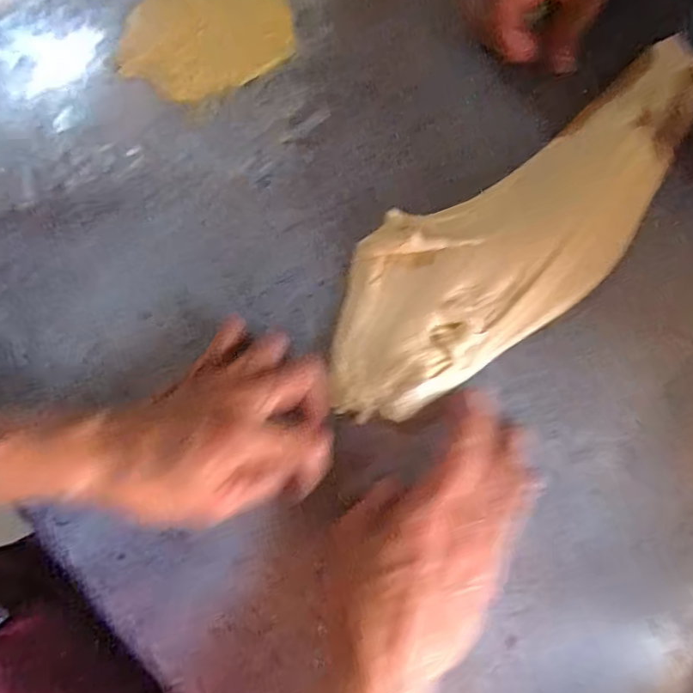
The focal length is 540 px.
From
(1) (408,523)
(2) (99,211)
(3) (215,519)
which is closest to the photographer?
(1) (408,523)

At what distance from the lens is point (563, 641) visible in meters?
0.313

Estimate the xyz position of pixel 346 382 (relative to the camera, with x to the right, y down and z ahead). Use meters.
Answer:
(0.001, 0.021, 0.340)

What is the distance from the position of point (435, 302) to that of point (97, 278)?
225 mm

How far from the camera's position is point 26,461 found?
0.294m

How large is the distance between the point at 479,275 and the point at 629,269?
0.108 metres

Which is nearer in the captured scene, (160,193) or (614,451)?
(614,451)

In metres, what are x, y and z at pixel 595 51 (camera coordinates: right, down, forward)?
(0.190, -0.225, 0.374)

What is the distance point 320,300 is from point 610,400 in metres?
0.201

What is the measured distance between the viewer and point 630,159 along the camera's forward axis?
0.356 m

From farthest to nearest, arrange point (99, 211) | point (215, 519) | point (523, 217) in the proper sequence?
point (99, 211) → point (523, 217) → point (215, 519)

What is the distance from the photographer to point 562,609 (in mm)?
316

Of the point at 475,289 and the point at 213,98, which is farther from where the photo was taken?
the point at 213,98

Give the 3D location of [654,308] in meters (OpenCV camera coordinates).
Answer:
(0.211, -0.026, 0.348)

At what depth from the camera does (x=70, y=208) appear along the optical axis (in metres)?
0.391

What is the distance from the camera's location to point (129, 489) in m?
0.301

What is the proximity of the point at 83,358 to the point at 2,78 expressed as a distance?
0.234m

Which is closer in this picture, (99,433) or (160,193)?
(99,433)

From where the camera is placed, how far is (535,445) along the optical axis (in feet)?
1.096

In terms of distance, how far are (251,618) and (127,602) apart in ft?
0.230

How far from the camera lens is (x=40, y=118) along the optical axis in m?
0.404

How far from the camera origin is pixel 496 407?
33.9cm

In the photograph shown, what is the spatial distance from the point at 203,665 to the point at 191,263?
0.237 metres
